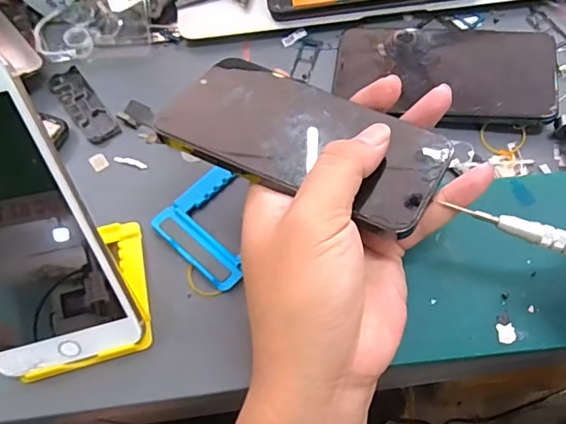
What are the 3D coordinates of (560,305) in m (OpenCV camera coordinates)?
(0.153, 0.052, 0.243)

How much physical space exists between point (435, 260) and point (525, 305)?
0.056 metres

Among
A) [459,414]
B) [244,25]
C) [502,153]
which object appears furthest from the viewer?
[459,414]

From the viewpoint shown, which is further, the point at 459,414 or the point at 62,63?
the point at 459,414

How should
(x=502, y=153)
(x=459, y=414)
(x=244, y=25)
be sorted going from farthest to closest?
(x=459, y=414), (x=244, y=25), (x=502, y=153)

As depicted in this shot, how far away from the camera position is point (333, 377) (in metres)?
0.212

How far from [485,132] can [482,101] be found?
0.83 inches

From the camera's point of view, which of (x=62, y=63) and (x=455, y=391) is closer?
(x=62, y=63)

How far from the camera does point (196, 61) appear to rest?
39.9 centimetres

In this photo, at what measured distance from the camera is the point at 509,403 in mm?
849

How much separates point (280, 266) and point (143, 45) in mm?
264

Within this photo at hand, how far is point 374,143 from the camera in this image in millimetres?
234

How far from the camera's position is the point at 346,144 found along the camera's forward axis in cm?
22.7

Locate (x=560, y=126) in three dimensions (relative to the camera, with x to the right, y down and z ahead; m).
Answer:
(0.187, -0.058, 0.302)

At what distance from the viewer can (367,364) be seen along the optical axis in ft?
0.724

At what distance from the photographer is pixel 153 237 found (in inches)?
13.08

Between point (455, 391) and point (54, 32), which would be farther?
point (455, 391)

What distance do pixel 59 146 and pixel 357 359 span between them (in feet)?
0.862

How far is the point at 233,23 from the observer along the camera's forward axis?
0.405 metres

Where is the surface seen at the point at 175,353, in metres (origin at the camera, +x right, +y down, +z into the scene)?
(-0.057, 0.082, 0.298)

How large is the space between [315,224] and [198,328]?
130 mm

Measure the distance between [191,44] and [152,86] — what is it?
0.047 m

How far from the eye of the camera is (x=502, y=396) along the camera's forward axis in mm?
854
